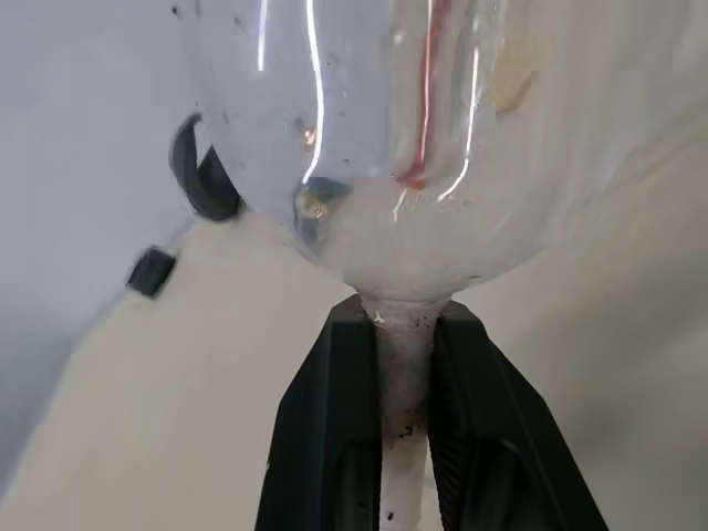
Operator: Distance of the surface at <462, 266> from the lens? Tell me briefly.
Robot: Maybe 2.9 inches.
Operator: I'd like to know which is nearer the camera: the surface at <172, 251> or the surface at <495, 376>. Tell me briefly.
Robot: Pretty sure it's the surface at <495, 376>.
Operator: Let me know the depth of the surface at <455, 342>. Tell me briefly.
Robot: About 2.8 inches.
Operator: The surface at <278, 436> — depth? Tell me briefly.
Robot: The surface at <278, 436> sits about 2.5 inches away.
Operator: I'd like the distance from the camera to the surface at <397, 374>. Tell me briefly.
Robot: It's 3.0 inches away.
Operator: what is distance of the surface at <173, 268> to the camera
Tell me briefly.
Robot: Maybe 20.9 inches.
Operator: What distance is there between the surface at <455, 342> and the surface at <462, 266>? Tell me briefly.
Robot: Just about 0.5 inches.
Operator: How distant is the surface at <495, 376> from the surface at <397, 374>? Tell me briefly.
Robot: approx 0.7 inches
